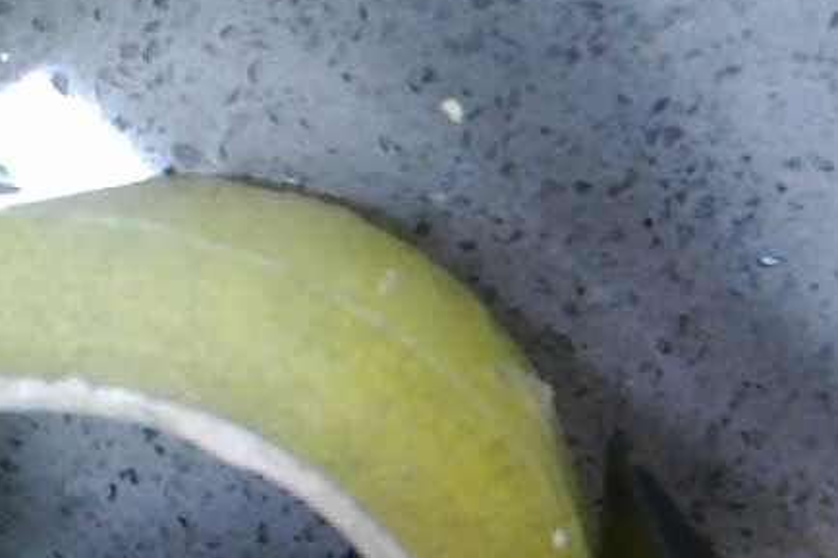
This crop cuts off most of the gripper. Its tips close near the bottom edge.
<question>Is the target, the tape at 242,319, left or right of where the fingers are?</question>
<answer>left</answer>
